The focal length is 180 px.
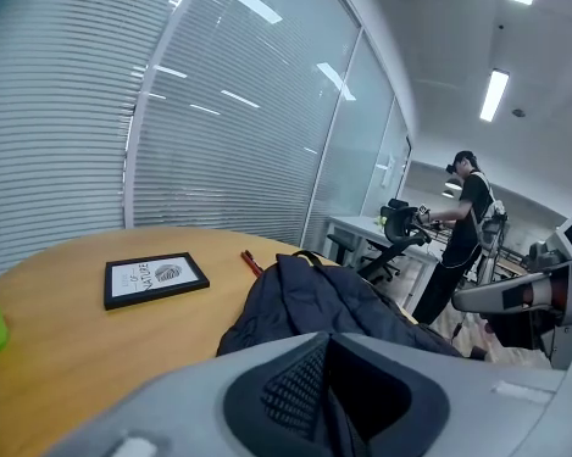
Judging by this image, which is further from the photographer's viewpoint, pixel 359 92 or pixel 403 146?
pixel 403 146

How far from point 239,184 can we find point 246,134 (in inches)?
9.60

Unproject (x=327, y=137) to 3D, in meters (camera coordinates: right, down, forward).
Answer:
(0.279, -0.673, 1.258)

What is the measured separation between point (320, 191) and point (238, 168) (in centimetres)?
71.6

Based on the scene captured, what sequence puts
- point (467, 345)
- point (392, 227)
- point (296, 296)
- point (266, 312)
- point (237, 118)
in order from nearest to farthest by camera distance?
1. point (266, 312)
2. point (296, 296)
3. point (392, 227)
4. point (237, 118)
5. point (467, 345)

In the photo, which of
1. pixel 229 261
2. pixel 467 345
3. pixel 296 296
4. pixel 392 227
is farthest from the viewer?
pixel 467 345

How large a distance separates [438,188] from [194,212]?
15.564ft

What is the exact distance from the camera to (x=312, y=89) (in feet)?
3.295

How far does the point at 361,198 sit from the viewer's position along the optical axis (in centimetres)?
205.7

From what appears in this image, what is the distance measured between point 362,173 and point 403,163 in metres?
2.006

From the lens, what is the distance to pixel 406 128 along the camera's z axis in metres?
2.550

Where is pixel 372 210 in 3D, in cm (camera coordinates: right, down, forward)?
(124.4, -28.7, 247.9)

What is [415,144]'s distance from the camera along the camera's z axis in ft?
10.495

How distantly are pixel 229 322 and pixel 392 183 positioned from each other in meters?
3.342

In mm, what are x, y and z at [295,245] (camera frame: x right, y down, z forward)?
(74, 132, 1430)

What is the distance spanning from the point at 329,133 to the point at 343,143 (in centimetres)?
22.4

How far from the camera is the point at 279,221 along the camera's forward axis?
48.13 inches

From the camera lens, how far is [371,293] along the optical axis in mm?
338

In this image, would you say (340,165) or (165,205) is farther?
(340,165)

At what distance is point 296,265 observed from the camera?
0.364 metres

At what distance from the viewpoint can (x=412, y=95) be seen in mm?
2168

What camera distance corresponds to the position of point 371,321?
0.902 feet

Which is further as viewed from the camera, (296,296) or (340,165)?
(340,165)
